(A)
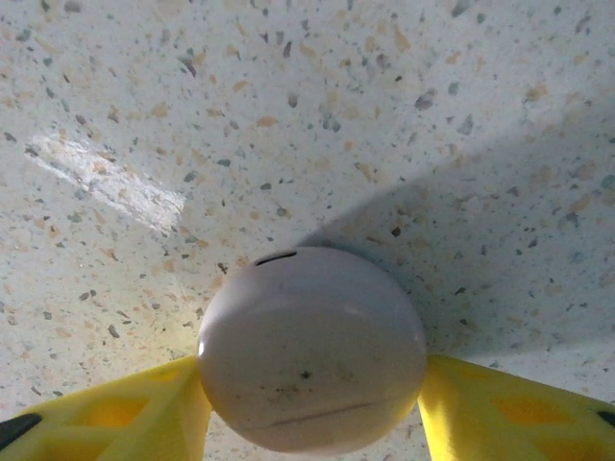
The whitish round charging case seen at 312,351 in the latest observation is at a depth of 7.0 centimetres.
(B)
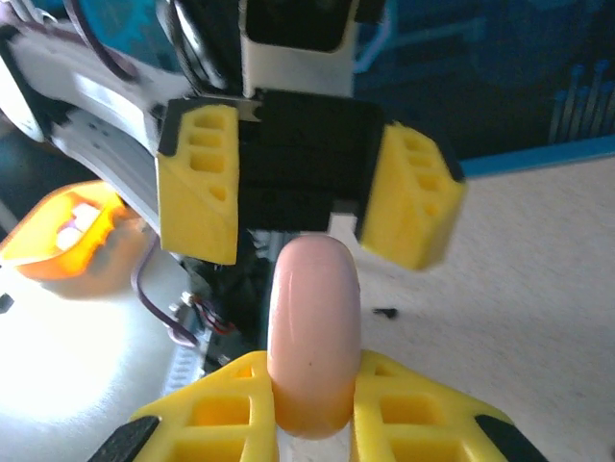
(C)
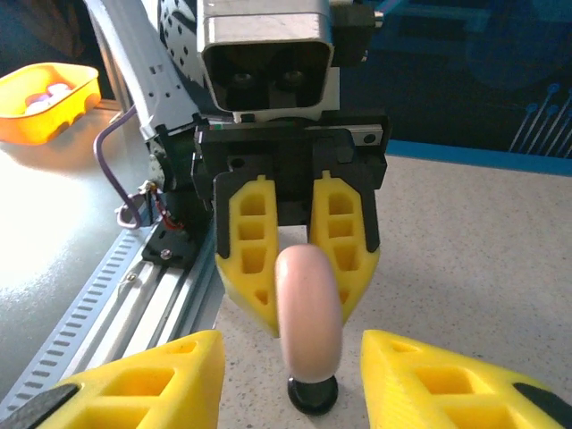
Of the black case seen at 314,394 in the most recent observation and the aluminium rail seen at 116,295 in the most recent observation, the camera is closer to the black case.
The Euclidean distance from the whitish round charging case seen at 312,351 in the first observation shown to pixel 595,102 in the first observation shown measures 7.2 centimetres.
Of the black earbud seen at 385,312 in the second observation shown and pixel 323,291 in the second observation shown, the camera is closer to pixel 323,291 in the second observation shown.
